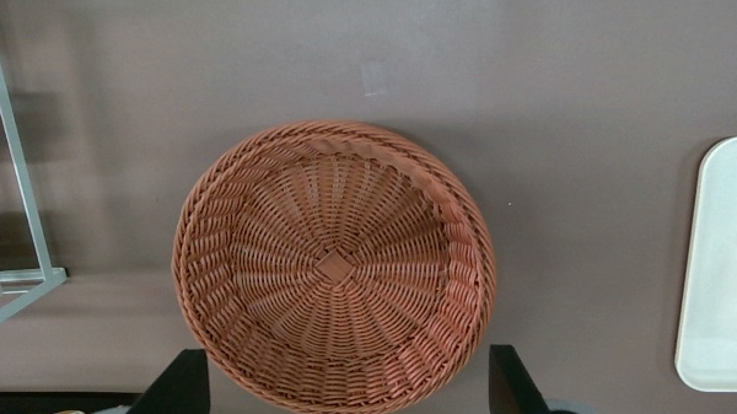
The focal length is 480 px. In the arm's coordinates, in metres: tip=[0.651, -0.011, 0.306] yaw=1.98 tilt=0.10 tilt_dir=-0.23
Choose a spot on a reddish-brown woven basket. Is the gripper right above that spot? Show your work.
Reddish-brown woven basket: pixel (334, 257)
Where the gripper would land: (383, 162)
Error right in the image ≈ -0.051 m
Error up in the image ≈ -0.102 m
Image right, in the arm's axes = (cos(yaw), sin(yaw)) = (cos(1.98), sin(1.98)) = (-0.398, 0.917)
Image up, in the arm's axes = (-sin(yaw), cos(yaw)) = (-0.917, -0.398)
Move = error right × image right + error up × image up = -0.051 × (-0.398, 0.917) + (-0.102) × (-0.917, -0.398) = (0.114, -0.006) m
New position = tip + move = (0.651, -0.011) + (0.114, -0.006) = (0.765, -0.017) m
Distance to move = √(0.114² + (-0.006)²) = 0.114 m
Lined up (within 0.02 m)? 0.114 ≥ 0.02, so no
